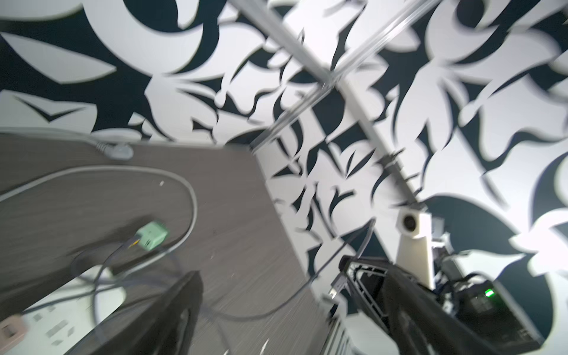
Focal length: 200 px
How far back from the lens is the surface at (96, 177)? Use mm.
397 millimeters
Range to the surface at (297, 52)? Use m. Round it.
0.51 meters
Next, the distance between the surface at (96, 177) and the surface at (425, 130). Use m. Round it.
0.84 meters
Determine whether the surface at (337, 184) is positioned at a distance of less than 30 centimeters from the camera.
no
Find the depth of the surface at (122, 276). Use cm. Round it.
36 centimeters
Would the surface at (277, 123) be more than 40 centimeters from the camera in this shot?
yes
